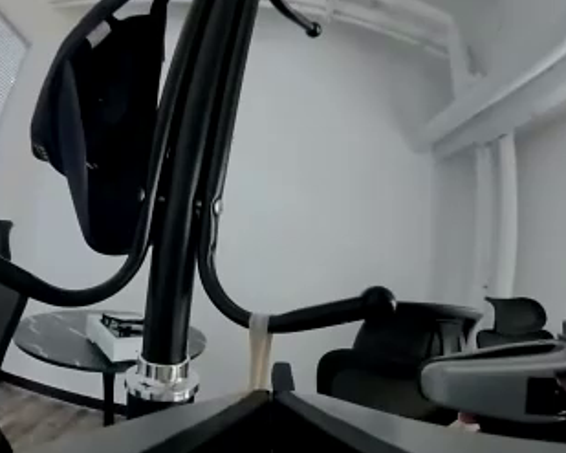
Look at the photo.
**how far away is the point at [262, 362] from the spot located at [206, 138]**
6.0 inches

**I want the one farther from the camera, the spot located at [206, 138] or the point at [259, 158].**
The point at [259, 158]

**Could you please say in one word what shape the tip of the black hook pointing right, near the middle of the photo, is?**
Round

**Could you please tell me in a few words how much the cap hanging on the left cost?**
Sorry, the photo can't show that.

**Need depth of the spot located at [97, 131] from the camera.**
9.7 inches

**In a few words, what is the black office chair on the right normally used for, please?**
Sitting at a desk

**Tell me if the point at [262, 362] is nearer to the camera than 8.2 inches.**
Yes

